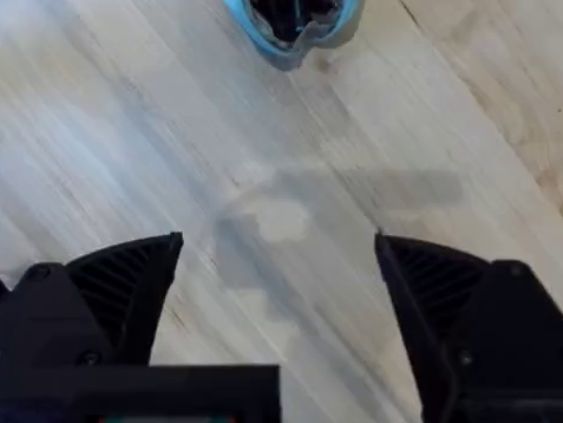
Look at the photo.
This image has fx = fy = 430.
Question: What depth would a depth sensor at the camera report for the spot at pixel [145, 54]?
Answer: Around 38.2 centimeters

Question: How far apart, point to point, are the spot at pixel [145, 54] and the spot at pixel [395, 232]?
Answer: Around 27.5 centimeters

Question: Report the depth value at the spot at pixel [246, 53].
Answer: Around 37.8 centimeters

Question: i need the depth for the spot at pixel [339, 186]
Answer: Around 39.0 centimeters

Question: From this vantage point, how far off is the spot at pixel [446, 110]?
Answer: Around 37.8 centimeters

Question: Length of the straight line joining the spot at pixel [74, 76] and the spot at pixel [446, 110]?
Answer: Around 33.3 centimeters

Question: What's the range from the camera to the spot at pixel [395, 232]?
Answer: Around 39.3 centimeters

